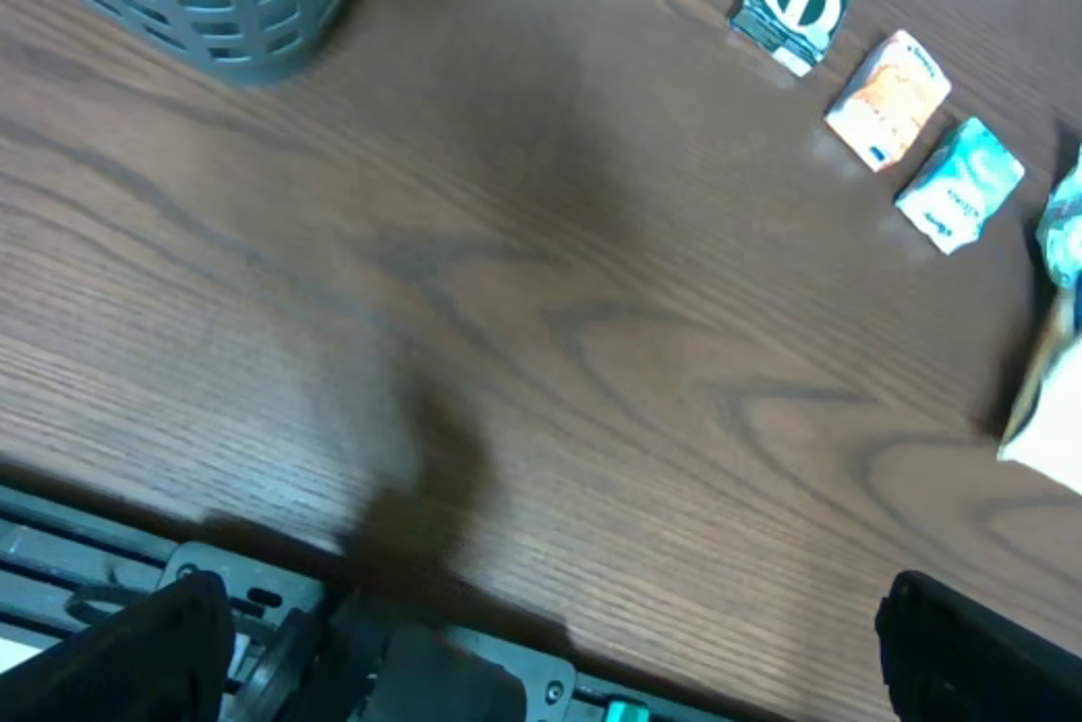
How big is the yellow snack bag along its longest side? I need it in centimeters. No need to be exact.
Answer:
8 centimeters
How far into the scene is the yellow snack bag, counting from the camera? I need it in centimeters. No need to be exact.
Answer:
42 centimeters
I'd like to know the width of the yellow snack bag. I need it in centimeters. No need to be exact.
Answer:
5 centimeters
